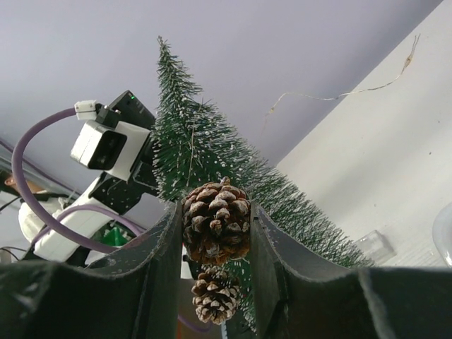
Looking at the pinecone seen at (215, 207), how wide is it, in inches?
1.1
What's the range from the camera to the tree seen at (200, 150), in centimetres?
21.1
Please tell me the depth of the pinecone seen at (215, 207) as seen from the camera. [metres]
0.138
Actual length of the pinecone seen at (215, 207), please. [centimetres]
4.2
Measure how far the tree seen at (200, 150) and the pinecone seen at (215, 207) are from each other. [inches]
3.2
